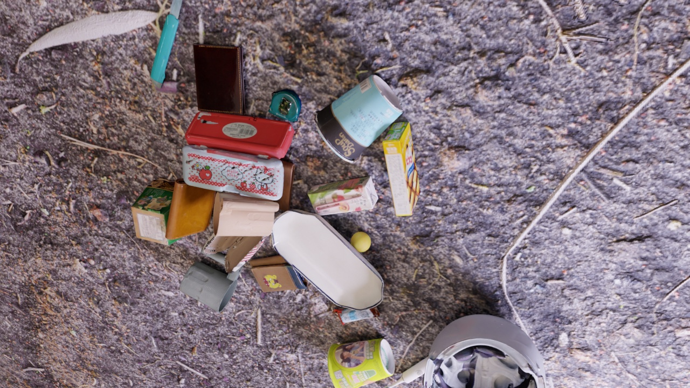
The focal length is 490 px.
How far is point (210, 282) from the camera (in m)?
1.08
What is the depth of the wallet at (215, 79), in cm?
89.7
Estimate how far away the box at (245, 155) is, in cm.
90.9
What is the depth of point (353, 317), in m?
1.06
